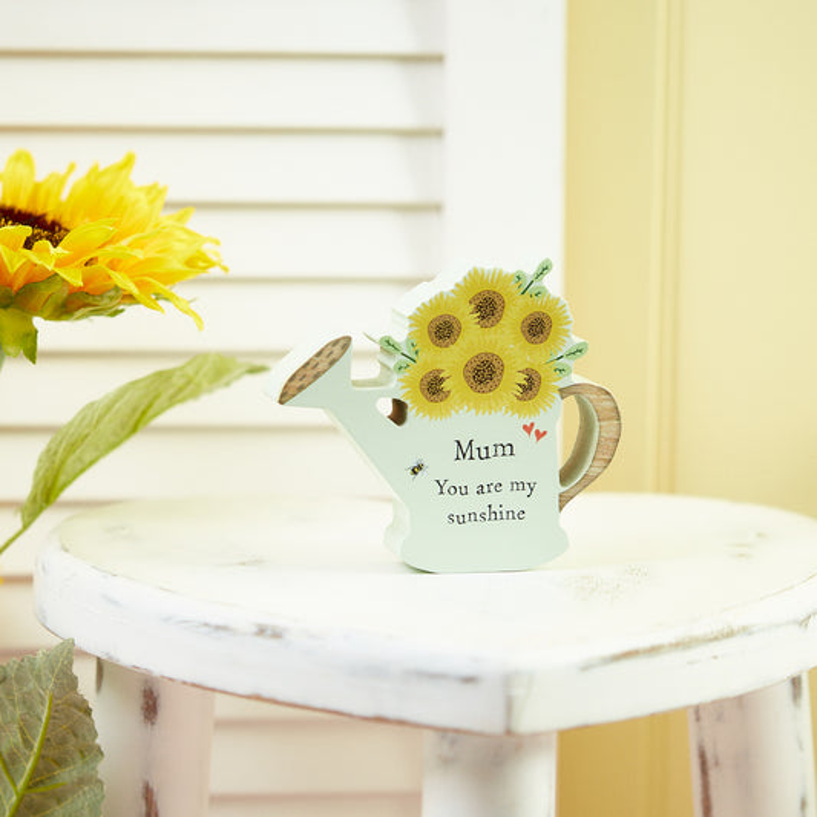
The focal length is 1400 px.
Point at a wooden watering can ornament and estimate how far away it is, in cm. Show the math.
Location: (466, 417)
Edge pixels: (399, 304), (549, 558)
Size in pixels = √((549 - 399)² + (558 - 304)²) = 295 px
Actual size ≈ 10.4 cm
Depth = focal length × actual size / size in pixels = 1400 × 10.4 / 295 = 49.4 cm
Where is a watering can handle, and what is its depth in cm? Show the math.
Location: (589, 437)
Edge pixels: (560, 509), (600, 387)
Size in pixels = √((600 - 560)² + (509 - 387)²) = 128 px
Actual size ≈ 4.7 cm
Depth = focal length × actual size / size in pixels = 1400 × 4.7 / 128 = 51.4 cm
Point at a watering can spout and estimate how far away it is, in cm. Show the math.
Location: (342, 397)
Edge pixels: (290, 353), (397, 443)
Size in pixels = √((397 - 290)² + (443 - 353)²) = 140 px
Actual size ≈ 4.9 cm
Depth = focal length × actual size / size in pixels = 1400 × 4.9 / 140 = 49.0 cm
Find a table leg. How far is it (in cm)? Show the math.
Location: (152, 744)
Edge pixels: (132, 670), (172, 816)
Size in pixels = √((172 - 132)² + (816 - 670)²) = 151 px
Actual size ≈ 5.7 cm
Depth = focal length × actual size / size in pixels = 1400 × 5.7 / 151 = 52.8 cm
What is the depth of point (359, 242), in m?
0.67
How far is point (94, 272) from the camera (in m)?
0.49
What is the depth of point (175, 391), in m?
0.56
